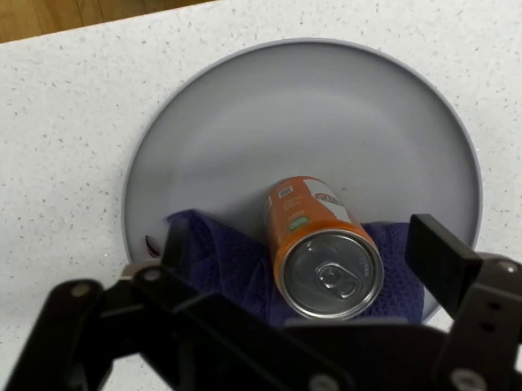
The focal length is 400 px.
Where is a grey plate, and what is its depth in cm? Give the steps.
Location: (314, 107)
Opposite edges: (136, 153), (468, 138)
Span in the image = √((468 − 136)² + (153 − 138)²) = 332 px
Physical span ≈ 23.3 cm
Distance = focal length × physical span / span in the image = 400 × 23.3 / 332 = 28.1 cm
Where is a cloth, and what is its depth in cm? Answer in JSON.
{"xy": [227, 265], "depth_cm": 29.2}
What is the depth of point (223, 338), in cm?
8.2
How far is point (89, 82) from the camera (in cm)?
29.1
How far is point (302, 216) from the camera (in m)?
0.23
